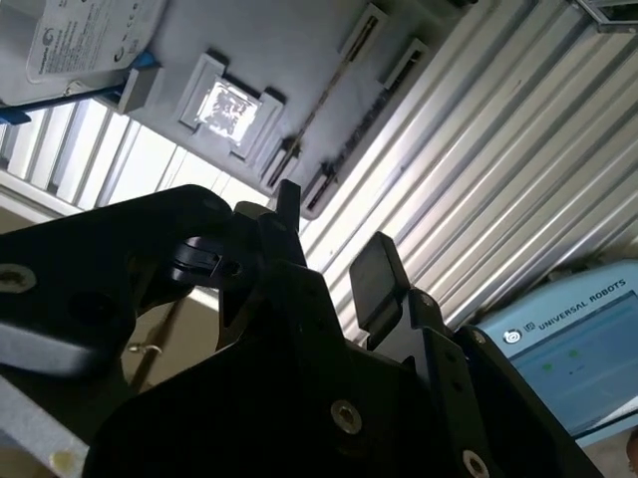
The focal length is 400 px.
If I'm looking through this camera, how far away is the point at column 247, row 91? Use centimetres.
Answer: 28.6 cm
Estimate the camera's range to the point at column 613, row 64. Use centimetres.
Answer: 28.4 cm
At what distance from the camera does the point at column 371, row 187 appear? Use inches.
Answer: 13.0 in
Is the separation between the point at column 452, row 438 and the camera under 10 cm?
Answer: Yep
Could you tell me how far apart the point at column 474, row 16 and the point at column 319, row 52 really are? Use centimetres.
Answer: 11.0 cm
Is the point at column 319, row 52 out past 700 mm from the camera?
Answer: Nope
